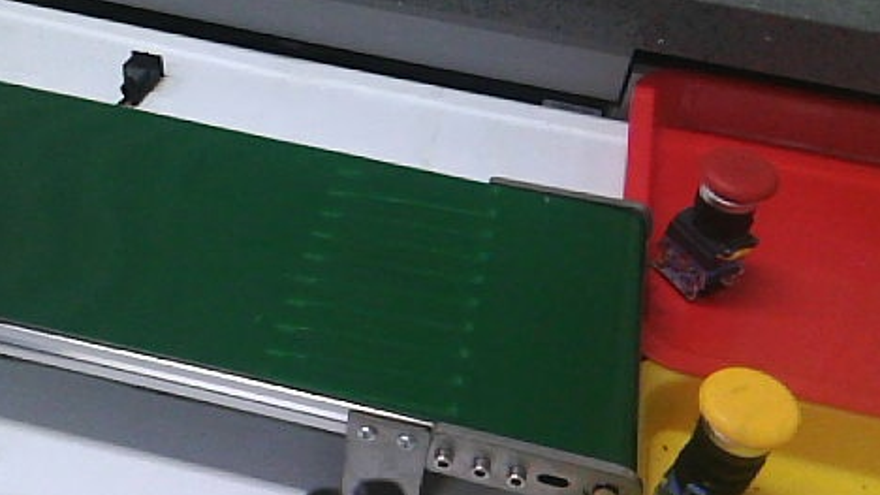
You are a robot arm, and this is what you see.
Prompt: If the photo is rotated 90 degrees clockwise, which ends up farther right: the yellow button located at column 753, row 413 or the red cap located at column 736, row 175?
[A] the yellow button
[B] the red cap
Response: [B]

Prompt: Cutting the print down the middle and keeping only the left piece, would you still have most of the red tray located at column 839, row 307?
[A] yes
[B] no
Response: [B]

